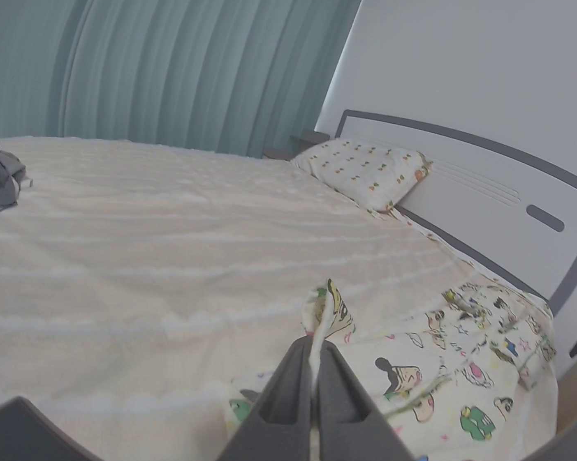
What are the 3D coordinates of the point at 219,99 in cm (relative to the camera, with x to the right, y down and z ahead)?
(-44.4, -80.6, 117.8)

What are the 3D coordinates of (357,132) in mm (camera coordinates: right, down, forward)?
(410, -601, 1189)

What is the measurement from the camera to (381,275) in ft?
1.202

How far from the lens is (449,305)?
1.017 ft

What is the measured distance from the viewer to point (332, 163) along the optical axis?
1.010m

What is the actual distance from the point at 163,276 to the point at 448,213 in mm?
973

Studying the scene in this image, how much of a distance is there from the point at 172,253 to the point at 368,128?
1.219 metres

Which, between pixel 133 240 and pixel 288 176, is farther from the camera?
pixel 288 176

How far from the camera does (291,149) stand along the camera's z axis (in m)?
1.677

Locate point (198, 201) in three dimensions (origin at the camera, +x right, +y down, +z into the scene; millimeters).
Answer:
(-193, -61, 442)

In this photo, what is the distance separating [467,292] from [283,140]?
1.573m

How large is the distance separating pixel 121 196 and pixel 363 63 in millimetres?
1550

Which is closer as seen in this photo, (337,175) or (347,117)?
(337,175)

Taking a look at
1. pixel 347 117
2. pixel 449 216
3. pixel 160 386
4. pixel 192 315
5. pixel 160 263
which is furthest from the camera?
pixel 347 117

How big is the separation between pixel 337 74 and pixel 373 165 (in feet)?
3.325

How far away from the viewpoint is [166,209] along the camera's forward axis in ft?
1.231

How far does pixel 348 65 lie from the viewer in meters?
1.271

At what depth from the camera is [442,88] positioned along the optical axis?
734 millimetres

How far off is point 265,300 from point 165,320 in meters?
0.112

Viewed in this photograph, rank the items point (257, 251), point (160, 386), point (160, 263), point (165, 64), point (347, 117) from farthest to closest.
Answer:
1. point (347, 117)
2. point (165, 64)
3. point (257, 251)
4. point (160, 263)
5. point (160, 386)

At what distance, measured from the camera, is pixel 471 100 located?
2.036 feet

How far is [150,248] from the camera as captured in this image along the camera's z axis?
27.1cm
